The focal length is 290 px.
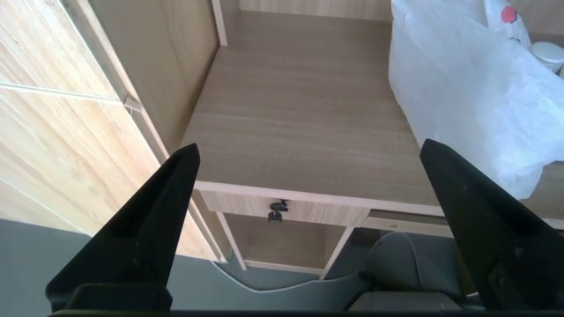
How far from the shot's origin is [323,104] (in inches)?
20.68

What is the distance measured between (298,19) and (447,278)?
996mm

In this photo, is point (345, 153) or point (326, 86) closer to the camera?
point (345, 153)

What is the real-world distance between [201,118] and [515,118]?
0.432m

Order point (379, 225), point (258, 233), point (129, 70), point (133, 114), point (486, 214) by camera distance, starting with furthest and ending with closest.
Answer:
point (258, 233)
point (379, 225)
point (133, 114)
point (129, 70)
point (486, 214)

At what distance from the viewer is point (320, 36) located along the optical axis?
2.116ft

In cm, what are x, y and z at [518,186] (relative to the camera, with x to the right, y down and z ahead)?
(30.0, 2.6, 36.4)

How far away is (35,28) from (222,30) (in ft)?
1.125

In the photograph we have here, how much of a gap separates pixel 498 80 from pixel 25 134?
0.672 m

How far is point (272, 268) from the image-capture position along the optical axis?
3.381 ft

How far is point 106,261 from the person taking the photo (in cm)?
7.5

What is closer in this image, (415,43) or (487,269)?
(487,269)

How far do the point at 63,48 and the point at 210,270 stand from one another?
896 mm

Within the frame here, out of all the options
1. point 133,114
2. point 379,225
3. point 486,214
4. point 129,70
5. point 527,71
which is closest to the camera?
point 486,214

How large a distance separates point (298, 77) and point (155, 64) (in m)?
0.264

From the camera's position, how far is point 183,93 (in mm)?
503

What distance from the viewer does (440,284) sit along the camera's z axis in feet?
3.372

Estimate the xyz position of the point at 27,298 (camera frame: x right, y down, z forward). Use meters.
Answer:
(-0.864, 0.455, 1.007)

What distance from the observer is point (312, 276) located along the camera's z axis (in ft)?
3.413

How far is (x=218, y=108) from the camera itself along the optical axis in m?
0.512

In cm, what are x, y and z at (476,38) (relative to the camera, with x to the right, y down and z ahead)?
(21.9, -14.2, 32.2)

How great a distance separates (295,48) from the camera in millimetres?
615

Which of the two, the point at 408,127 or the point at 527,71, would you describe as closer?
the point at 527,71
